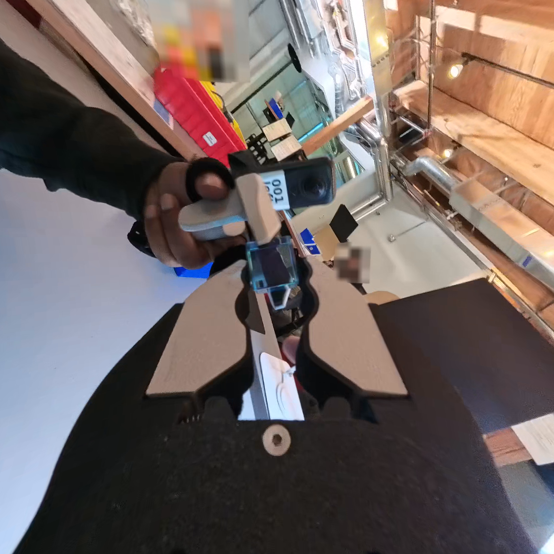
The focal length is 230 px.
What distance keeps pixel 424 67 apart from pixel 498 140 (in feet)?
5.93

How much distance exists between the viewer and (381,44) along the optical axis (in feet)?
10.09

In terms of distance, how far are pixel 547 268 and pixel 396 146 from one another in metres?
3.26

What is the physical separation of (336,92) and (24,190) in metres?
6.04

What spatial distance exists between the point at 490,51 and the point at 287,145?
7.976ft

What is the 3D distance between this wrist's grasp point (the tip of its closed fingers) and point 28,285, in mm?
277

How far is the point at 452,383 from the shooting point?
460mm

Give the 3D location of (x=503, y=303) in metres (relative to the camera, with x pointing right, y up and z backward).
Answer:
(0.534, -0.062, -0.548)

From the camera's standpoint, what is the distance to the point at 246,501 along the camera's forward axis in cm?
4.1

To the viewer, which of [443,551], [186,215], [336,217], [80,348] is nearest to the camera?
[443,551]

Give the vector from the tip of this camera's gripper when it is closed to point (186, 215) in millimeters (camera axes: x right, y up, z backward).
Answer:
(-56, 29, 0)

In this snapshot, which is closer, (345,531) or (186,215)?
(345,531)

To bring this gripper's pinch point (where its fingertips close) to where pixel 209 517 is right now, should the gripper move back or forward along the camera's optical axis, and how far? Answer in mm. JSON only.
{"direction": "back", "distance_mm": 104}

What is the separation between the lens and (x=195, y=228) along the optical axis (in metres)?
0.14

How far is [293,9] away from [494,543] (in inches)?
283.69

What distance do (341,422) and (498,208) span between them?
378.9 centimetres

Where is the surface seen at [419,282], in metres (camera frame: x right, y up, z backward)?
(2.687, -0.101, -4.386)

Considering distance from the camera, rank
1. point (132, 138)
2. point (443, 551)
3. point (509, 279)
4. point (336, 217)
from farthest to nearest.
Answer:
1. point (509, 279)
2. point (336, 217)
3. point (132, 138)
4. point (443, 551)

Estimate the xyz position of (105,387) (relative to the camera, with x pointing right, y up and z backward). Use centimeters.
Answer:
(-4.7, -3.0, -6.4)

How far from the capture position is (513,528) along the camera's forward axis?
0.135ft

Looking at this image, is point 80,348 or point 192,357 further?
point 80,348

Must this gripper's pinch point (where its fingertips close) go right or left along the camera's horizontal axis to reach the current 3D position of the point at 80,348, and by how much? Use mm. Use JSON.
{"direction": "left", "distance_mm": 214}

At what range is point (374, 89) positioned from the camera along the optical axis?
3.49 meters

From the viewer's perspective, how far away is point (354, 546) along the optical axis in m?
0.04

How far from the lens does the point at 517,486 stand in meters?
2.08

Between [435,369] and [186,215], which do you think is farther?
[186,215]

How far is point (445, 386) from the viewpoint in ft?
0.21
